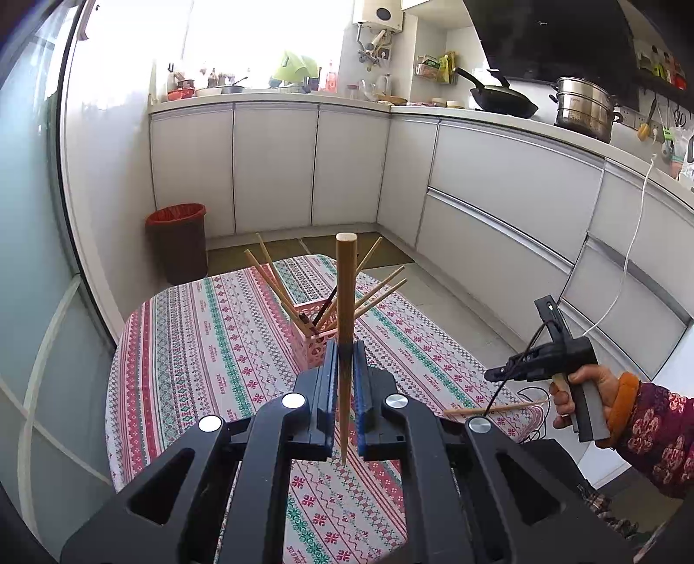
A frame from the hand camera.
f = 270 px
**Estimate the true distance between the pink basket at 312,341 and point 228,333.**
Best guess: 20.9 cm.

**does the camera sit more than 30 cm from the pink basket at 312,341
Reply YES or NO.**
YES

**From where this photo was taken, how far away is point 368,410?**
7.6 cm.

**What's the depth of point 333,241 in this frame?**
Roughly 146.8 cm from the viewpoint.

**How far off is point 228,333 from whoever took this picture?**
Approximately 46.3 cm.

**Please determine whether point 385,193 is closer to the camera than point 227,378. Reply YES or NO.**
NO

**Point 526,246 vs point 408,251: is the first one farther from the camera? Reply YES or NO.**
NO

